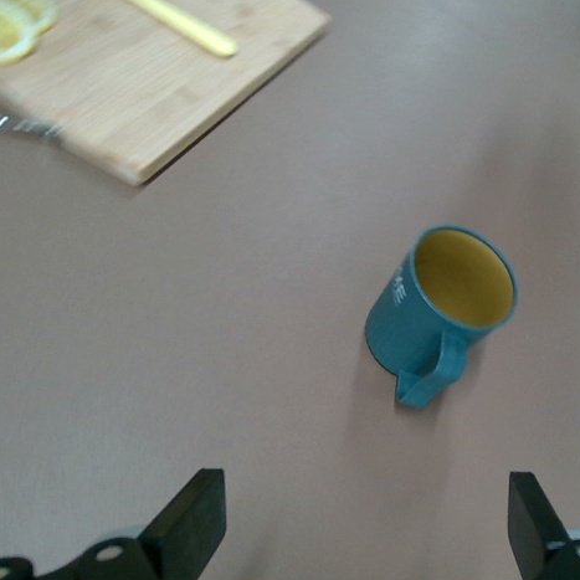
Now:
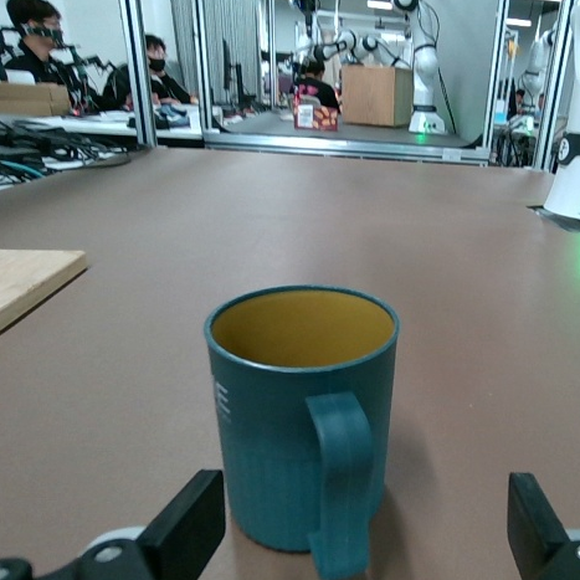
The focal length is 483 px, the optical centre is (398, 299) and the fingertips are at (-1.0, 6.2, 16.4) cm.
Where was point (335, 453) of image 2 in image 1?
[440, 374]
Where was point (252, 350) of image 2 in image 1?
[429, 264]
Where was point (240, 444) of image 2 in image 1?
[394, 317]
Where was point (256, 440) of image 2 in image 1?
[404, 323]
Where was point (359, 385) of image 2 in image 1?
[471, 338]
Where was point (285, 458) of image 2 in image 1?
[412, 340]
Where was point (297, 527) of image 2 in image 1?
[397, 364]
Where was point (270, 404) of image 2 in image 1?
[423, 321]
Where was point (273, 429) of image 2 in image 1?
[417, 329]
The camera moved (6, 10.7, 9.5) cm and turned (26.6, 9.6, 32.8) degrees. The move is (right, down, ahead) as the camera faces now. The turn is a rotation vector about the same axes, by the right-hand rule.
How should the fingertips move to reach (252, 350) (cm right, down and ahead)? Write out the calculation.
Match in image 1: (429, 264)
Lens distortion: small
Corrected for the turn = (429, 264) rotated by (-26.6, -9.6, -32.8) degrees = (392, 498)
Shift in y = 498 - 350 = 148 px
Pixels from centre = 498 - 299 = 199 px
Depth = (focal length * move down - pixels from centre * move ahead) / shift = (483 * 10.7 - 199 * 9.5) / 148 = (5168.1 - 1890.5) / 148 = 3277.6 / 148 = 22.1 cm
Right of the camera = (x - centre x) * depth / focal length = (252 - 398) * 22.1 / 483 = -6.7 cm
Down from the camera = (y - centre y) * depth / focal length = (350 - 299) * 22.1 / 483 = 2.3 cm
Offset = (right, down, depth) - fingertips = (-6.7, 2.3, 22.1) - (-1.0, 6.2, 16.4) = (-5.7, -3.9, 5.7) cm
If I closed now, would that point be between the fingertips? no
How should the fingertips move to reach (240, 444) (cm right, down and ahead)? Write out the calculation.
Match in image 1: (394, 317)
Lens distortion: small
Corrected for the turn = (394, 317) rotated by (-26.6, -9.6, -32.8) degrees = (392, 577)
Shift in x = 392 - 240 = 152 px
Pixels from centre = 392 - 398 = -6 px
Depth = (focal length * move right - pixels from centre * move ahead) / shift = (483 * 6 - (-6) * 9.5) / 152 = (2898 - (-57)) / 152 = 2955 / 152 = 19.4 cm
Right of the camera = (x - centre x) * depth / focal length = (240 - 398) * 19.4 / 483 = -6.3 cm
Down from the camera = (y - centre y) * depth / focal length = (444 - 299) * 19.4 / 483 = 5.8 cm
Offset = (right, down, depth) - fingertips = (-6.3, 5.8, 19.4) - (-1.0, 6.2, 16.4) = (-5.3, -0.4, 3.0) cm
If I closed now, would that point be between the fingertips? no
